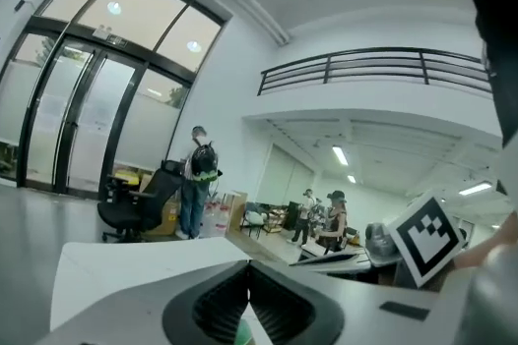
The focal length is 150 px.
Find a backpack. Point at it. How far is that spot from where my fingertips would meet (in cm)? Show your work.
Where the fingertips would meet: at (257, 256), depth ≈ 11.0 cm
Backpack: at (204, 162), depth ≈ 168.0 cm
Ahead = object depth − fingertip depth = 168.0 − 11.0 = 157.0 cm
Right of the fingertips ≈ -51.4 cm
Down from the fingertips ≈ -35.9 cm
Straight-line distance = √(ahead² + right² + down²) = √(157.0² + (-51.4)² + (-35.9)²) = 169.1 cm
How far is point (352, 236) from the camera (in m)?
4.798
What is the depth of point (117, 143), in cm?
191.0
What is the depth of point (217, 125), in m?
2.776
